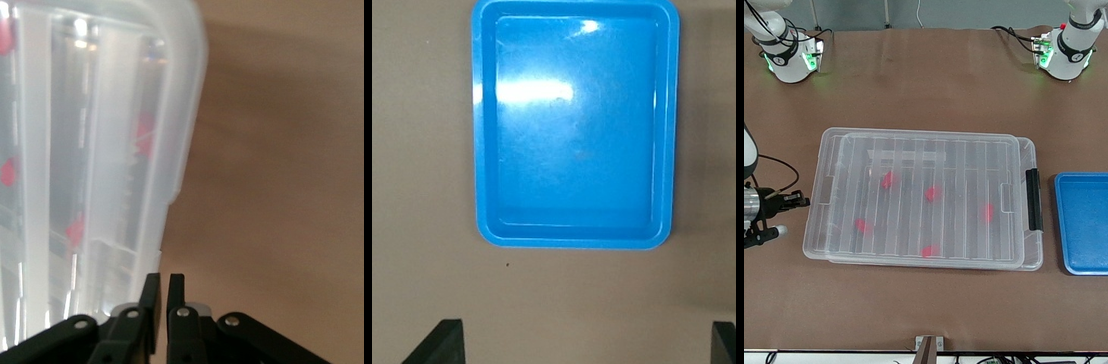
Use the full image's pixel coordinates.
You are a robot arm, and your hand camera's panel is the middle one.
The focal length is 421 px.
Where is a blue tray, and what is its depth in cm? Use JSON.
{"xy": [576, 119], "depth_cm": 57.4}
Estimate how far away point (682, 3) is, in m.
0.554
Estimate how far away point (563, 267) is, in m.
0.610
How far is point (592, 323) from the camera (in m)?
0.624
